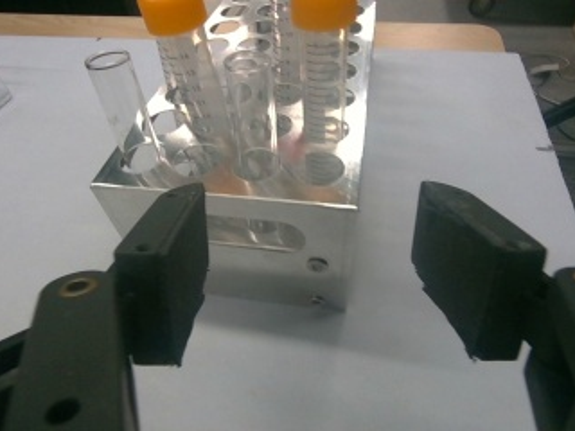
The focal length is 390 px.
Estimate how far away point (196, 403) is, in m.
0.164
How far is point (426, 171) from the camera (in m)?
0.248
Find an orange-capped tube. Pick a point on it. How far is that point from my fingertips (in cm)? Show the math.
Where the fingertips would meet: at (314, 238), depth ≈ 11.2 cm
Orange-capped tube: at (173, 18), depth ≈ 12.4 cm
Forward = object depth - fingertip depth = 12.4 - 11.2 = 1.2 cm
Right of the fingertips ≈ -4.4 cm
Down from the fingertips ≈ -6.9 cm
Distance = √(forward² + right² + down²) = √(1.2² + (-4.4)² + (-6.9)²) = 8.3 cm
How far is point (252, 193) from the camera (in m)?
0.140
